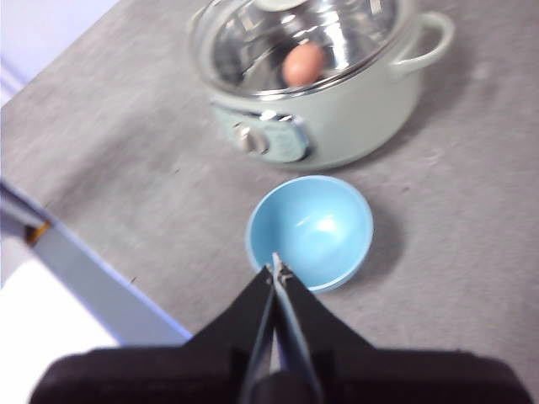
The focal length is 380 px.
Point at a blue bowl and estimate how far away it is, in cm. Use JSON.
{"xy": [313, 219], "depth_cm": 40.8}
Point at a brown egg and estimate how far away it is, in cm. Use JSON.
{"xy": [304, 62], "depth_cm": 43.8}
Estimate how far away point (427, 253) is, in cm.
37.0
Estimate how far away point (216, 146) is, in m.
0.53
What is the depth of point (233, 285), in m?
0.41
